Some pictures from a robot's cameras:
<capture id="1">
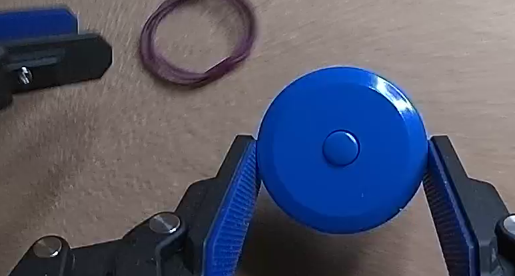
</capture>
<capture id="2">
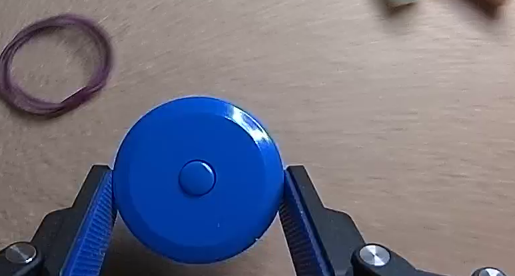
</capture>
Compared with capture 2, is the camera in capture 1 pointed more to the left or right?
Left.

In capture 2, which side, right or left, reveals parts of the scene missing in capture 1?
Right.

